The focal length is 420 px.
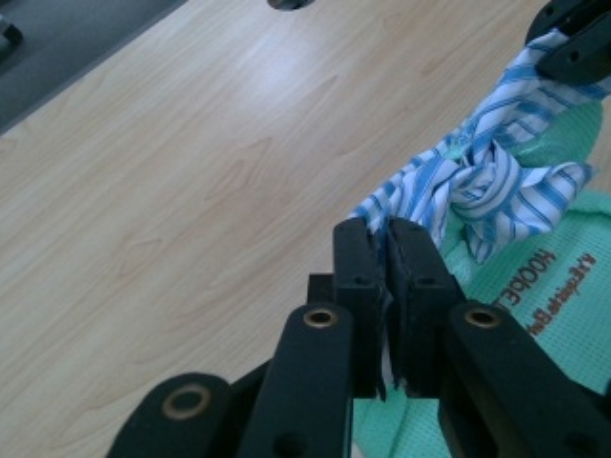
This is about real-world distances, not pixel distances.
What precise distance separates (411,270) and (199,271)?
18.8 centimetres

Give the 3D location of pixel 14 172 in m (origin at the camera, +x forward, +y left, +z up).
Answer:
(0.319, 0.213, 0.041)

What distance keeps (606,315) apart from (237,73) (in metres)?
0.29

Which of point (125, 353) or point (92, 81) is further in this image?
point (92, 81)

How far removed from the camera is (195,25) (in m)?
0.37

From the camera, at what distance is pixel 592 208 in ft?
0.68

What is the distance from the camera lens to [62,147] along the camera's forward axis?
1.058 ft

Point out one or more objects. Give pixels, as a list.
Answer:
- blue-and-white striped cloth tie [478, 180]

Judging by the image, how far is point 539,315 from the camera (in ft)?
0.63

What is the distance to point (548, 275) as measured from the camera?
19.9cm

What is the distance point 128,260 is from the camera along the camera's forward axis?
261 millimetres

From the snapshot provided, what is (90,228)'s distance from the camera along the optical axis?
0.28 meters

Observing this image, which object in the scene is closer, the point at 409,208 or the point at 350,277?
the point at 350,277

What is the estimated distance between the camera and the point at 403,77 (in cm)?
29.4

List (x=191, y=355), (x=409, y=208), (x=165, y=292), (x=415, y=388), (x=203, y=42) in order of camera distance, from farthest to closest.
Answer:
(x=203, y=42) → (x=165, y=292) → (x=191, y=355) → (x=409, y=208) → (x=415, y=388)

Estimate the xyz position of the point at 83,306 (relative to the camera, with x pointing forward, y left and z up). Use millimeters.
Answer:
(251, 130, -45)

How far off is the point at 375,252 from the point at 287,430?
0.171 feet

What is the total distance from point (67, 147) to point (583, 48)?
13.01 inches
